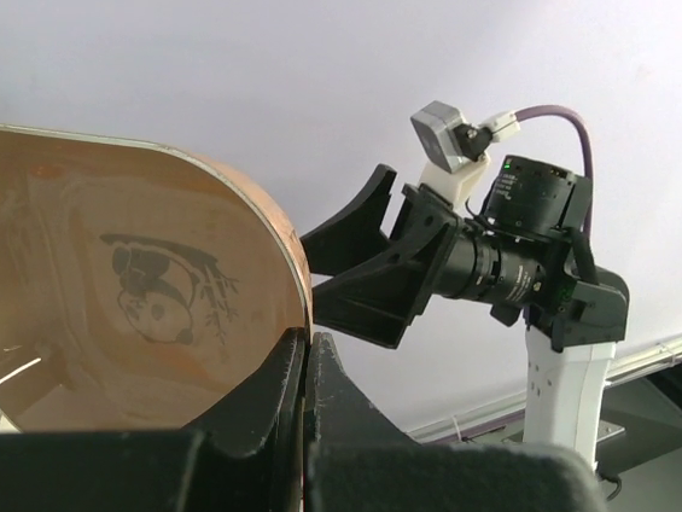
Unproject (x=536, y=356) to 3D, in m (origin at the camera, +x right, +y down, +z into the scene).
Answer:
(0.180, 0.093, 0.433)

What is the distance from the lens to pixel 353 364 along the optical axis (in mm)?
720

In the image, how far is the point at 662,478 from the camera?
6.969 ft

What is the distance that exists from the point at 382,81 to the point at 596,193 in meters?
0.358

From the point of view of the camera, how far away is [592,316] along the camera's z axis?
38.0 cm

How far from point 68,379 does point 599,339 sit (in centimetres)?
39.0

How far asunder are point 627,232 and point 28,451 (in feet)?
2.694

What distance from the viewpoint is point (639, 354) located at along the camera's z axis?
84.2 centimetres

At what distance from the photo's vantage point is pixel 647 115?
0.627 meters

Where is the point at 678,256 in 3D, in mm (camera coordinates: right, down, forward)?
(545, 1, 758)

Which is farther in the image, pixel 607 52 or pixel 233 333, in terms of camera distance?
pixel 607 52

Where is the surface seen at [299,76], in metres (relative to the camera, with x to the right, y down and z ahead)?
(-0.047, -0.203, 0.534)

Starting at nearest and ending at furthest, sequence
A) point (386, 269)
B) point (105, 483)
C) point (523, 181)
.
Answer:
point (105, 483) < point (386, 269) < point (523, 181)

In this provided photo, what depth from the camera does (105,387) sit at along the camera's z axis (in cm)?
20.1

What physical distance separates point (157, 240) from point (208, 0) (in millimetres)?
402

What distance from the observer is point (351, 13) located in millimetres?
513

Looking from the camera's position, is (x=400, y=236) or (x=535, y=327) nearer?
(x=400, y=236)

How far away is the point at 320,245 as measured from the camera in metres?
0.388

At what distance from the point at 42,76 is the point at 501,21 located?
50.3cm

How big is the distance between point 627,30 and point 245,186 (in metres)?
0.620

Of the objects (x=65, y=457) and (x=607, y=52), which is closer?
(x=65, y=457)

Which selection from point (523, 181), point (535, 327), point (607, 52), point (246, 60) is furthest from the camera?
point (607, 52)

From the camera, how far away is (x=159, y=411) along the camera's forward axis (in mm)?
195
